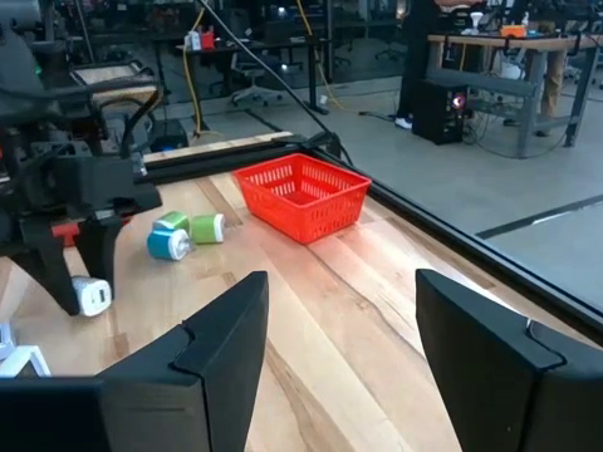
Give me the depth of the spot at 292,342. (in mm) 339 mm
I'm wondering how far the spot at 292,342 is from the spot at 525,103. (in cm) 346.2 cm
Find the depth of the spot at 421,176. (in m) 2.845 m
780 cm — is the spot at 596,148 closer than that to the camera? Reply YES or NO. YES
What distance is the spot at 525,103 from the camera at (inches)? 123.2 in
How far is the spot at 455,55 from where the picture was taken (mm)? 3616 mm
